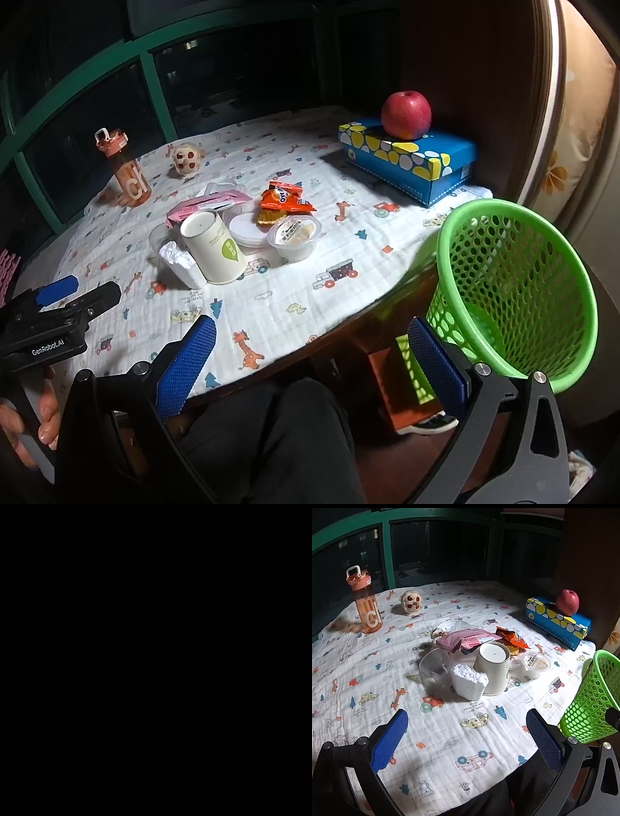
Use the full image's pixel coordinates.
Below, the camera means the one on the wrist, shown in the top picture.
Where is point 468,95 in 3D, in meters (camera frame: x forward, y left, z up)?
(0.289, -0.278, 0.275)

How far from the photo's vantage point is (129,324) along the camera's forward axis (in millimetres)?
267

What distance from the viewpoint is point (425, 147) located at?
314mm

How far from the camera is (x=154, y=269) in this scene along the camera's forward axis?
13.34 inches

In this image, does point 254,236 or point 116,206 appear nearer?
point 254,236

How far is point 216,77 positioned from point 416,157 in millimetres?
707

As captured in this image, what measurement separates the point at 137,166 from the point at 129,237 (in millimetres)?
197

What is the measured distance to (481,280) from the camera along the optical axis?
355 mm

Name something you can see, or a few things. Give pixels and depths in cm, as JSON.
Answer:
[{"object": "flat round lid", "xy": [247, 231], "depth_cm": 34.2}, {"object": "red apple", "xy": [406, 115], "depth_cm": 30.1}, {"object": "blue box", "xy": [411, 163], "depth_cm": 31.7}, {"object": "small jelly tub", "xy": [296, 236], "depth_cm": 30.1}, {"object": "orange snack bag", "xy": [285, 199], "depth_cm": 34.9}, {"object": "green basket", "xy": [516, 286], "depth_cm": 30.4}]

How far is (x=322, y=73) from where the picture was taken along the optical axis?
2.421 feet

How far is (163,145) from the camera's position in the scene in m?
0.629

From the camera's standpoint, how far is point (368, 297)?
0.258m

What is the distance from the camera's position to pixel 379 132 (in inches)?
14.83

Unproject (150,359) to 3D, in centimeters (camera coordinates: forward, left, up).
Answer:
(22.7, 20.3, -13.7)

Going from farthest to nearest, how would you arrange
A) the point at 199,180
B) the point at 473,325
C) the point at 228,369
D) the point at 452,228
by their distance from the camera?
the point at 199,180, the point at 452,228, the point at 228,369, the point at 473,325

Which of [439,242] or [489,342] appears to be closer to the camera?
[439,242]

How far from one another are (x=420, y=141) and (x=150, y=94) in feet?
2.514

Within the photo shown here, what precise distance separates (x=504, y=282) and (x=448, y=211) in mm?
177
